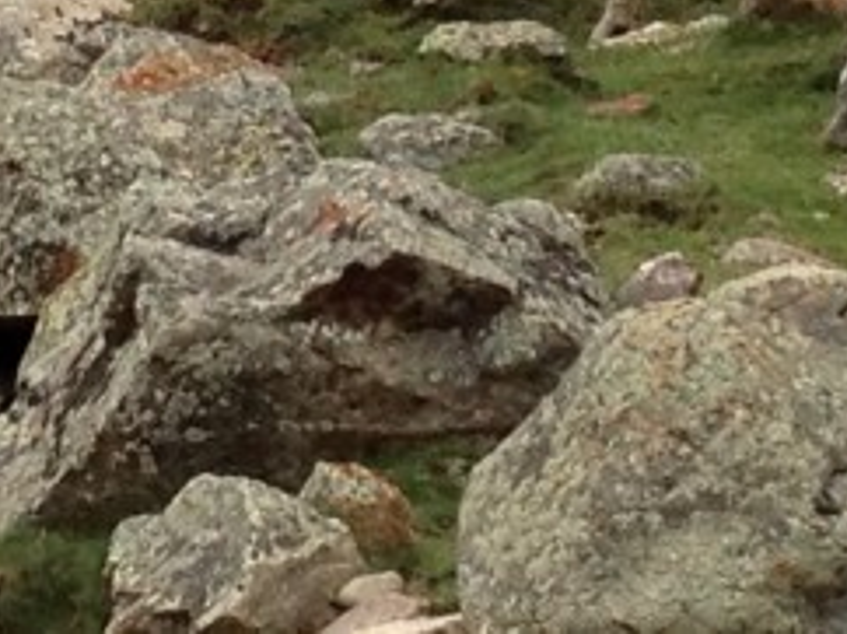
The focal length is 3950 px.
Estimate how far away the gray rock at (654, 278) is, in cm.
1359.0
